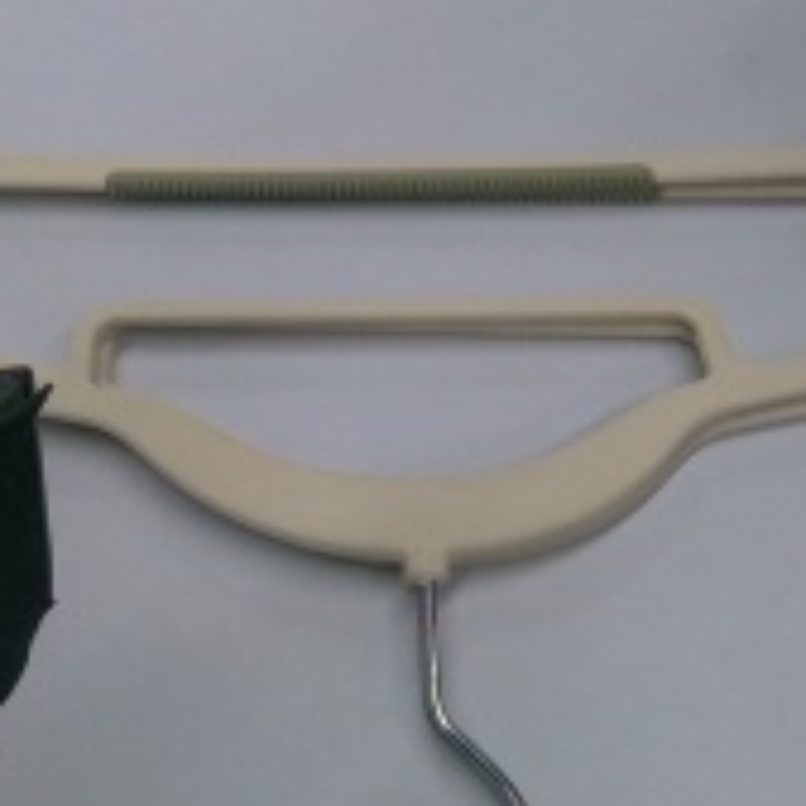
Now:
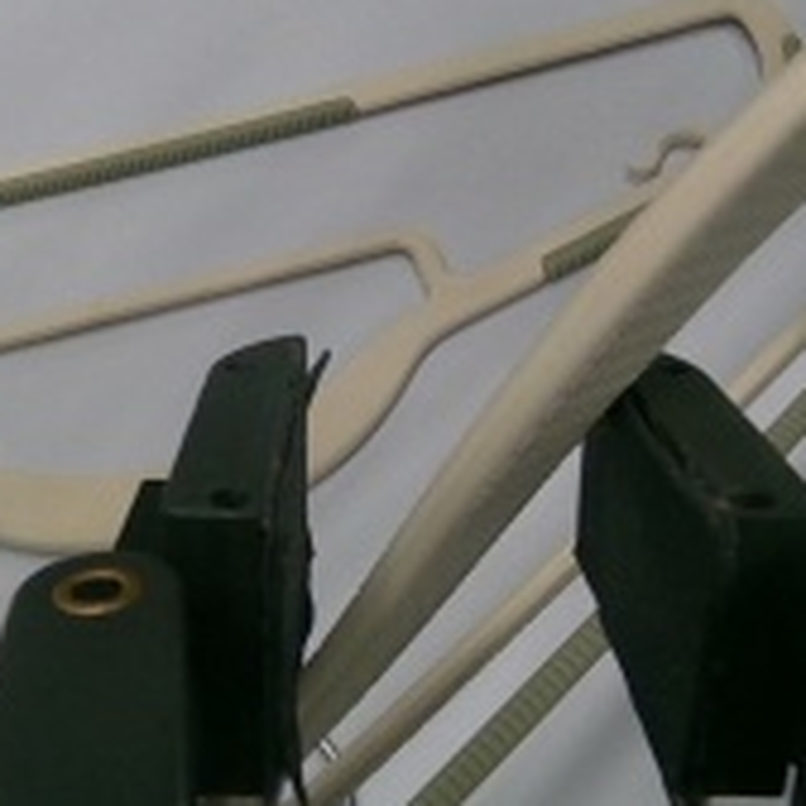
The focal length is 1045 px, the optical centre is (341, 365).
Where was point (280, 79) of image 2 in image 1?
[580, 137]
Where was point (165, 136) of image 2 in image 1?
[457, 165]
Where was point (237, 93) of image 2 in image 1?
[534, 141]
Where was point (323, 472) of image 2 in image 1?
[563, 532]
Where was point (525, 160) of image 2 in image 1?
out of view
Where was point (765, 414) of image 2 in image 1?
out of view
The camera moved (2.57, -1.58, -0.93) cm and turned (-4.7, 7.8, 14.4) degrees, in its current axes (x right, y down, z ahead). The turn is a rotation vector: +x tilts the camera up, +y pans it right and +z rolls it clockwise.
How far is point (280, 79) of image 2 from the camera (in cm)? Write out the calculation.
In image 1: (580, 137)
Lens distortion: small
Corrected for the turn = (580, 137) rotated by (4.7, -7.8, -14.4) degrees = (364, 16)
Parallax in x = 364 - 280 = 84 px
Pixels from centre = 364 - 341 = 23 px
Depth = (focal length * move right - pixels from centre * move ahead) / parallax = (1045 * 2.57 - 23 * (-0.93)) / 84 = (2685.65 - (-21.39)) / 84 = 2707.04 / 84 = 32.2 cm
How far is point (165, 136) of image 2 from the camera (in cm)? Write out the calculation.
In image 1: (457, 165)
Lens distortion: small
Corrected for the turn = (457, 165) rotated by (4.7, -7.8, -14.4) degrees = (251, 71)
Parallax in x = 251 - 165 = 86 px
Pixels from centre = 251 - 341 = -90 px
Depth = (focal length * move right - pixels from centre * move ahead) / parallax = (1045 * 2.57 - (-90) * (-0.93)) / 86 = (2685.65 - 83.7) / 86 = 2601.95 / 86 = 30.3 cm
